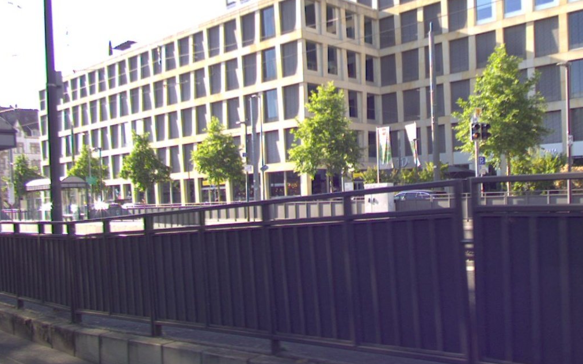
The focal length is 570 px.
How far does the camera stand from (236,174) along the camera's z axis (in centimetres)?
4771

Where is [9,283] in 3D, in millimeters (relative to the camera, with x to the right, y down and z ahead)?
(-3201, 1133, 6889)

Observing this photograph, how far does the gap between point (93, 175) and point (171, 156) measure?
8777 millimetres

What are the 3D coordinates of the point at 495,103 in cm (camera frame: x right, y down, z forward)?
(1031, -387, 2828)

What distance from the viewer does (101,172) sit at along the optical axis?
6754 cm

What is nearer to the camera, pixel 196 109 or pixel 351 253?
pixel 351 253

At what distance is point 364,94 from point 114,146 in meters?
35.7

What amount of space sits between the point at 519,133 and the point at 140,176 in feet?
130

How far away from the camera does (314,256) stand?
47.9 feet

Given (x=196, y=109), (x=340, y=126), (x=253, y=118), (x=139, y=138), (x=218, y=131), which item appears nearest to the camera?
(x=340, y=126)

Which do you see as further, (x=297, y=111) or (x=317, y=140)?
(x=297, y=111)

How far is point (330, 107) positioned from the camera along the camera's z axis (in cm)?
3944

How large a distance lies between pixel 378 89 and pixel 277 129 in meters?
12.1

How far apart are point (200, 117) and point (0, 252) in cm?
5580

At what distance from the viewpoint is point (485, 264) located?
11253 millimetres

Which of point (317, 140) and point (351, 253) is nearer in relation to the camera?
point (351, 253)

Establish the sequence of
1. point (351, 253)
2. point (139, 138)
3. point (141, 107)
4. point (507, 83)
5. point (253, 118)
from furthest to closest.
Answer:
point (141, 107), point (139, 138), point (253, 118), point (507, 83), point (351, 253)

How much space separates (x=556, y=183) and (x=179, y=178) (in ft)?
137

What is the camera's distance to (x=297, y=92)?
168 ft

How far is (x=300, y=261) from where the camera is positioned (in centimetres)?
1299

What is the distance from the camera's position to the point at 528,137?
2857 cm

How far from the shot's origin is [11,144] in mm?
11719

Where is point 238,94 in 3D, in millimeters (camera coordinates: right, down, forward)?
(-5002, -8206, 56809)
